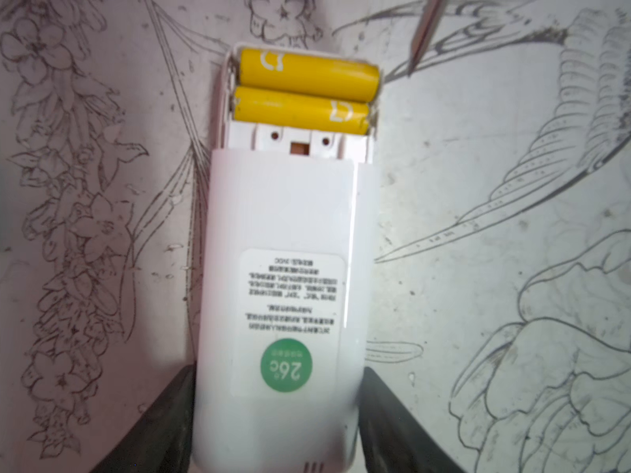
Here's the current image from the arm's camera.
Please compare the point at (427, 78) and the remote at (281, 225) and say which is nearer to the camera.
a: the remote at (281, 225)
b: the point at (427, 78)
=> a
